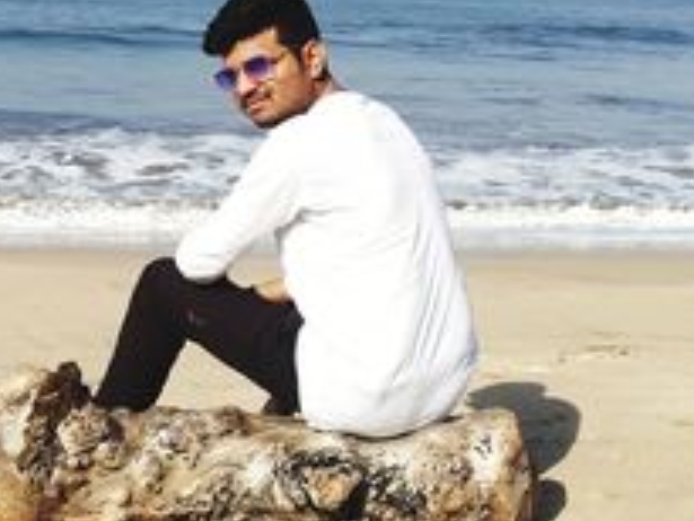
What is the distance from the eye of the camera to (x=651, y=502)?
180 inches

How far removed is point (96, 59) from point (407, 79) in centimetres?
600

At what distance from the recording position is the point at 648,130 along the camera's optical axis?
1774 centimetres

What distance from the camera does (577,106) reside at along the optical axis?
2039 centimetres

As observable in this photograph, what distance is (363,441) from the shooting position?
13.4 ft

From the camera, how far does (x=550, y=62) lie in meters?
30.5

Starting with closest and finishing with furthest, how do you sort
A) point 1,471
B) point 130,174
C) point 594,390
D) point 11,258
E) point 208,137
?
point 1,471, point 594,390, point 11,258, point 130,174, point 208,137

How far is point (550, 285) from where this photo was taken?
8.35 meters

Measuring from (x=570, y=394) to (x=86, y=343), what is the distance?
6.92 feet

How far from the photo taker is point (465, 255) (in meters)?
9.51

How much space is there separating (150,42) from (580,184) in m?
20.9

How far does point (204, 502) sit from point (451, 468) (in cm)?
67

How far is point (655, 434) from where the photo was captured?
17.3ft

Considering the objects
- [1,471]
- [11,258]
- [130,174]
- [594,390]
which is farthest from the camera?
[130,174]

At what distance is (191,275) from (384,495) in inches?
30.7

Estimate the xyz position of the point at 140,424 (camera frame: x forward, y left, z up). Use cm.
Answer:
(403, 56, -44)

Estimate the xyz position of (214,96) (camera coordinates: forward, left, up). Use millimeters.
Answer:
(19595, 1735, 2156)

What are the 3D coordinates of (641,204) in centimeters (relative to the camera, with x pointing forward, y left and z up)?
(1186, -225, 43)

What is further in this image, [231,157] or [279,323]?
[231,157]

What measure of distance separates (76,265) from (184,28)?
31.1m

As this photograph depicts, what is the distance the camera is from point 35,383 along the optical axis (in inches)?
152

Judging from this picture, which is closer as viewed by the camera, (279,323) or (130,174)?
(279,323)

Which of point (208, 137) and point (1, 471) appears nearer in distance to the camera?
point (1, 471)
